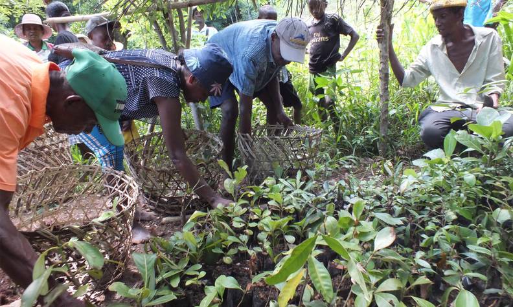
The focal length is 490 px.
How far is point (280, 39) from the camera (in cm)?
236.2
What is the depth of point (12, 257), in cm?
132.7
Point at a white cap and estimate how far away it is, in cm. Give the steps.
Location: (293, 39)
Endpoints: (290, 17), (295, 61)
Size in the image = sqrt((295 - 290)^2 + (61 - 17)^2) = 44 px
True size: about 21.6 cm
Distance = focal length * true size / size in the image = 490 * 21.6 / 44 = 240.5 cm
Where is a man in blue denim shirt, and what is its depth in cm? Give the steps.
Location: (255, 71)
Endpoints: (223, 159), (284, 18)
Size in the image = sqrt((284 - 223)^2 + (159 - 18)^2) = 154 px
True size: about 75.5 cm
Distance = focal length * true size / size in the image = 490 * 75.5 / 154 = 240.2 cm
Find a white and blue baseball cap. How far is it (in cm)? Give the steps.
Location: (209, 66)
Endpoints: (195, 49), (222, 88)
Size in the image = sqrt((222 - 195)^2 + (88 - 49)^2) = 47 px
True size: about 19.1 cm
Distance = focal length * true size / size in the image = 490 * 19.1 / 47 = 199.1 cm
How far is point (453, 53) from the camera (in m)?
2.652
